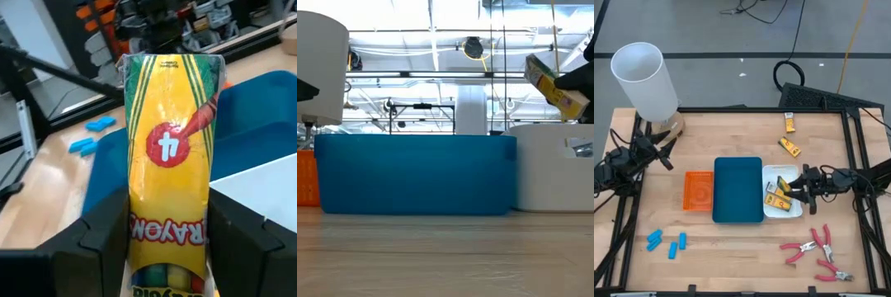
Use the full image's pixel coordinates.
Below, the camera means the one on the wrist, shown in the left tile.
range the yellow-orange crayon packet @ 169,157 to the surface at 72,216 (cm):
31
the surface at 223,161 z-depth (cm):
34
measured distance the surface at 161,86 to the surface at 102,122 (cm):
52
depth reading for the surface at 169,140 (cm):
9
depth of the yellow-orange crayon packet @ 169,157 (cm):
9
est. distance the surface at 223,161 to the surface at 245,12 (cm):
324
